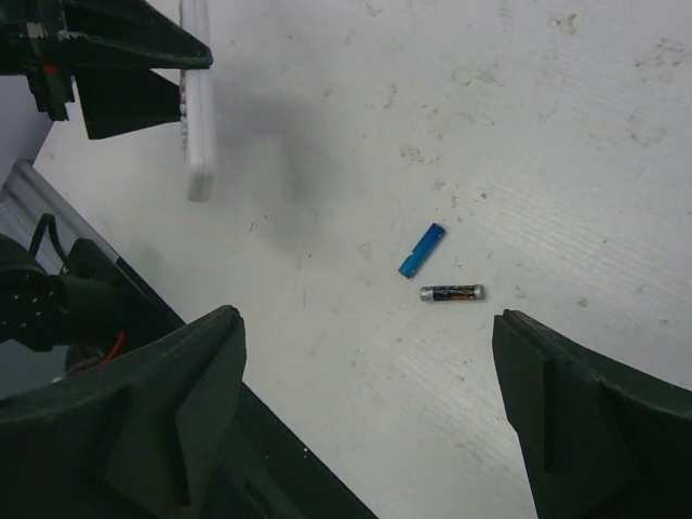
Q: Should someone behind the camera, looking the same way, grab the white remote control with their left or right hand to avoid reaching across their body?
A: left
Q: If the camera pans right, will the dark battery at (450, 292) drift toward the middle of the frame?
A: yes
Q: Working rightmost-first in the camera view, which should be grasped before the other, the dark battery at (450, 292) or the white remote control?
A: the dark battery
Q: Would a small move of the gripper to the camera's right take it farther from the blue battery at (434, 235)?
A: no
